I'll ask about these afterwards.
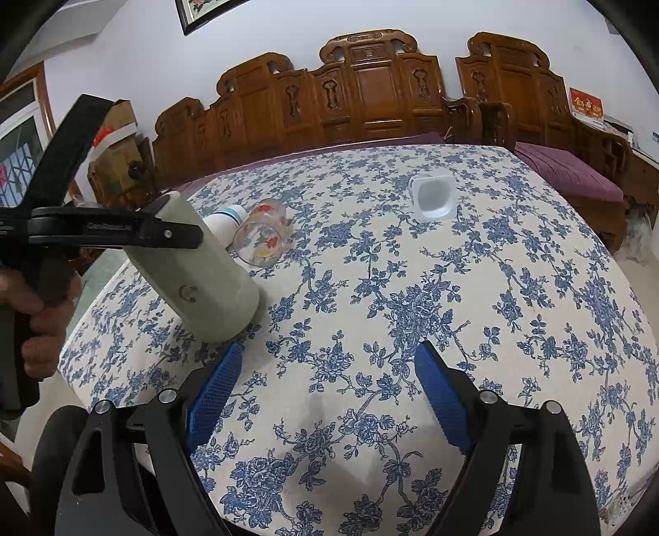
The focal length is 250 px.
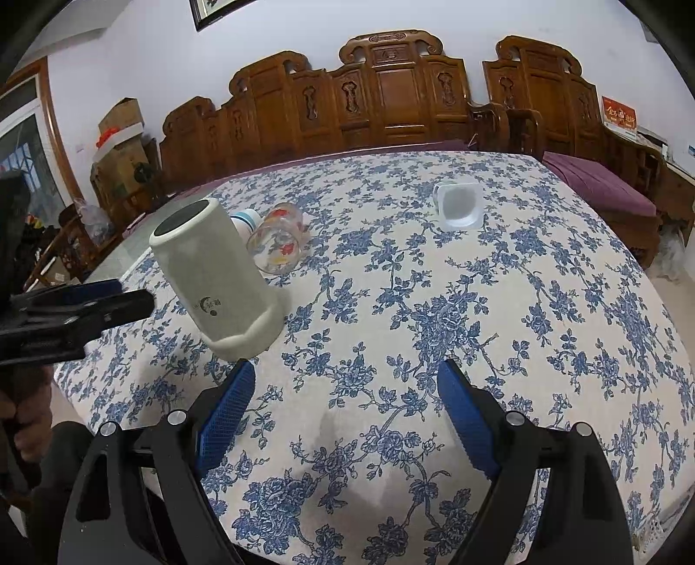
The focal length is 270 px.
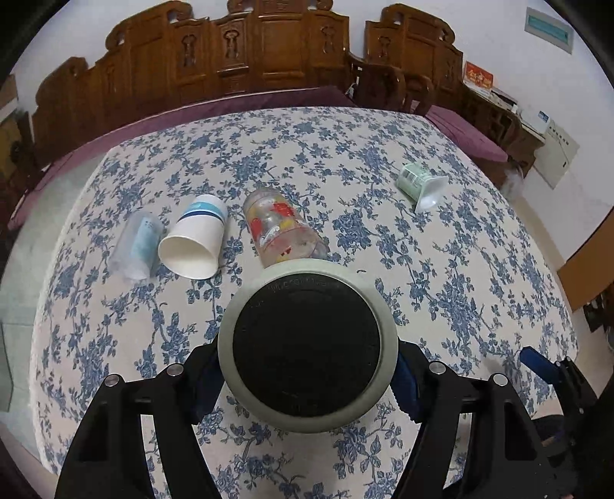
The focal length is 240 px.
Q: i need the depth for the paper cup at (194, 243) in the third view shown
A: Looks like 21.7 cm.
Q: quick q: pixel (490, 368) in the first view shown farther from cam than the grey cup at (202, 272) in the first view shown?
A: no
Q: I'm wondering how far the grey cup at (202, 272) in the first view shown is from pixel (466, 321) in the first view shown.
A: Close to 23.2 cm.
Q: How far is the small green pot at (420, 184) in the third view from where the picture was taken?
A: 30.4 cm from the camera.
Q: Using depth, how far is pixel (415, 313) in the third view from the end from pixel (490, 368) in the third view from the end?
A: The distance is about 8.6 cm.
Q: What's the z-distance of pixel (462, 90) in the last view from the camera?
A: Pixel (462, 90) in the last view sits about 96.2 cm away.
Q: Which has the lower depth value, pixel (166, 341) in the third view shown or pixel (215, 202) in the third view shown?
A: Pixel (166, 341) in the third view shown is closest.
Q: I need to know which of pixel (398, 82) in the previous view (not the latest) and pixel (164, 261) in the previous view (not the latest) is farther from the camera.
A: Pixel (398, 82) in the previous view (not the latest), it's more distant.
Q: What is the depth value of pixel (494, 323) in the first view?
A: About 18.9 cm.
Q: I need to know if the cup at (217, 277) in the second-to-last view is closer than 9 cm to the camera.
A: no
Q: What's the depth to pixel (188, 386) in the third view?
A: It's roughly 6.5 cm from the lens.
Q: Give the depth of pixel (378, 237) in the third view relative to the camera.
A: 30.1 cm, roughly.
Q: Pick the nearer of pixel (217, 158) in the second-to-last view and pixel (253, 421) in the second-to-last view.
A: Pixel (253, 421) in the second-to-last view is closer to the camera.
